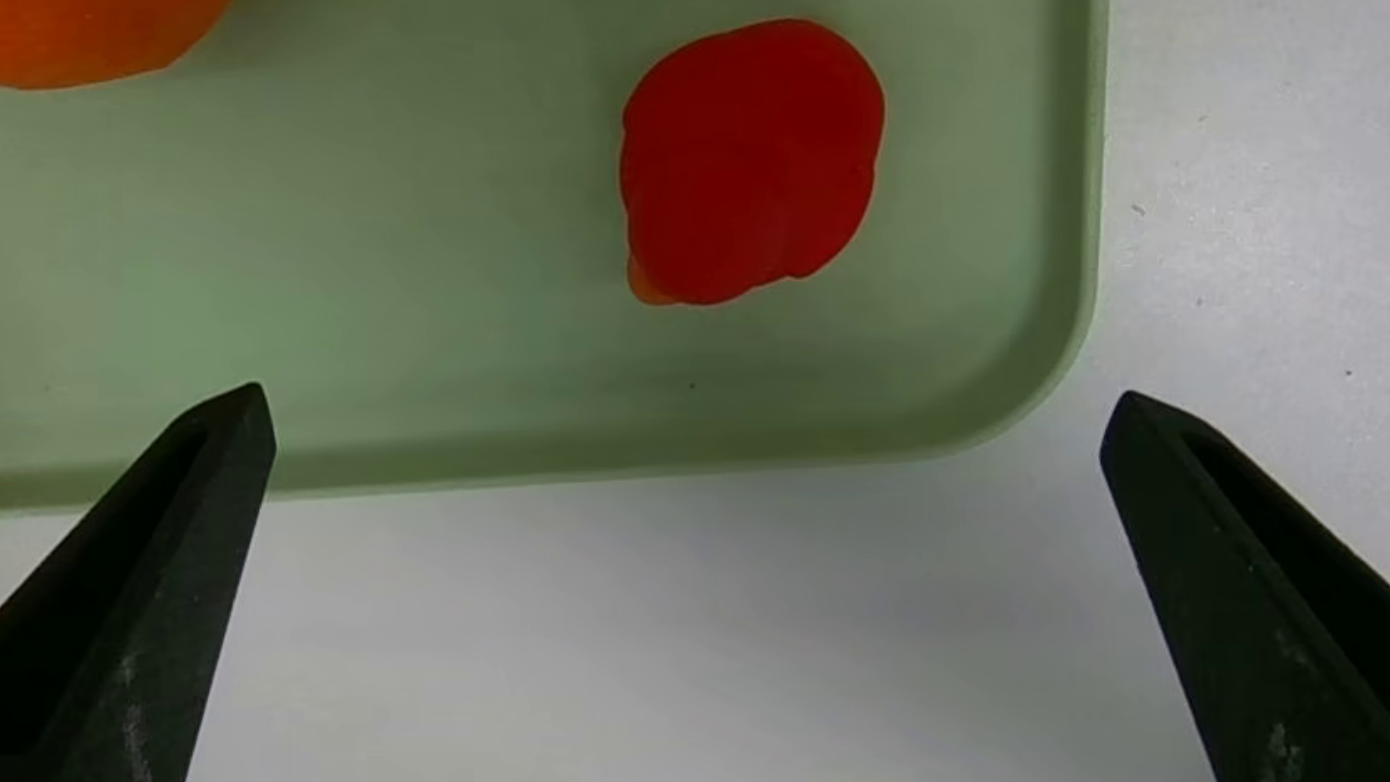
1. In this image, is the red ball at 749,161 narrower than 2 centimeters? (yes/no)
No.
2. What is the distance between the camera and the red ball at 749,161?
Roughly 18 centimeters.
